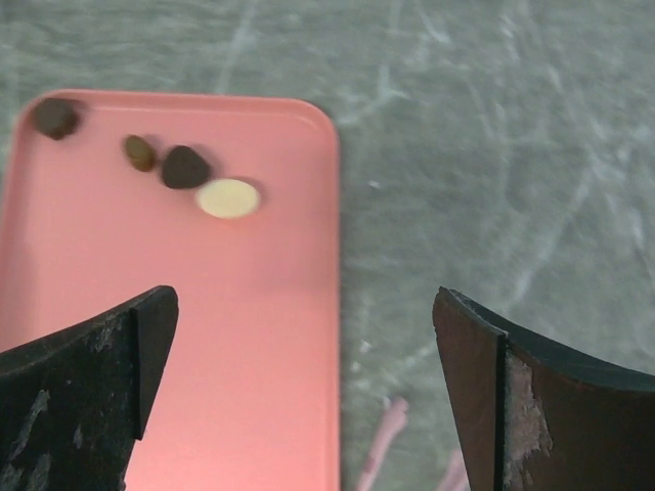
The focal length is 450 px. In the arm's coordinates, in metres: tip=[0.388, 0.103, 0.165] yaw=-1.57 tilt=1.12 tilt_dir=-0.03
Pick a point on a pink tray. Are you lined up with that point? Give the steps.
Pink tray: pixel (104, 235)
Going straight down, the gripper lands at: (299, 327)
Gap right in the picture ≈ -0.132 m
Gap up in the picture ≈ 0.059 m
Picture right, in the arm's axes = (cos(yaw), sin(yaw)) = (cos(-1.57), sin(-1.57)) = (0.001, -1.000)
Picture up, in the arm's axes = (-sin(yaw), cos(yaw)) = (1.000, 0.001)
Move = gap right × picture right + gap up × picture up = -0.132 × (0.001, -1.000) + 0.059 × (1.000, 0.001) = (0.059, 0.132) m
Goal = tip + move = (0.388, 0.103) + (0.059, 0.132) = (0.447, 0.235) m
Length of the move = √(0.059² + 0.132²) = 0.145 m
Lined up (within 0.02 m)? 0.145 ≥ 0.02, so no
